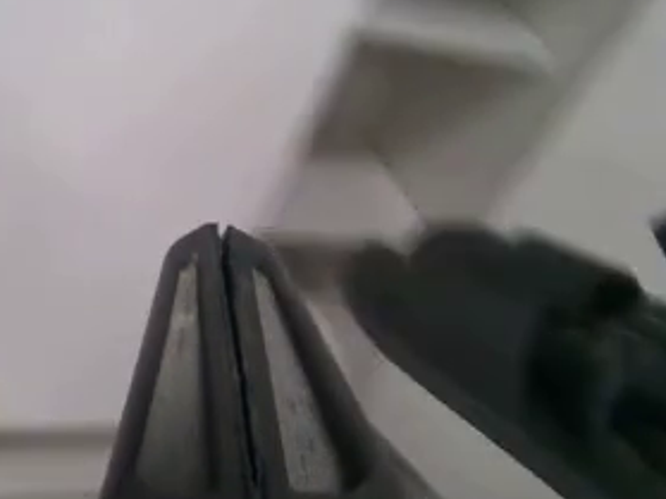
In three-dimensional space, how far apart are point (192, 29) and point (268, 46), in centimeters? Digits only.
4.7
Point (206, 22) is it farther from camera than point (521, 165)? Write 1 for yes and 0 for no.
0
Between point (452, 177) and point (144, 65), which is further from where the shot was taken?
point (452, 177)
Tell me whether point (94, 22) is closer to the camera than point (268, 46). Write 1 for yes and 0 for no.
1
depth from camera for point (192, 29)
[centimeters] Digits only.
39.8
